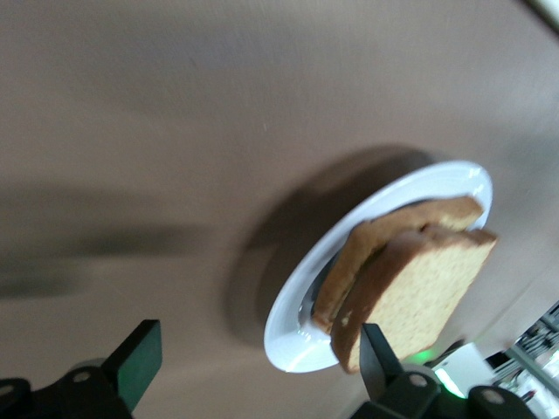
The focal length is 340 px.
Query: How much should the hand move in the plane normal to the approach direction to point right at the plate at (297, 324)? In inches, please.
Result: 0.8 in right, 1.2 in down.
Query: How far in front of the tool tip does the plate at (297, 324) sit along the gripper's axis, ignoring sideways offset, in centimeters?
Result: 8.9 cm.
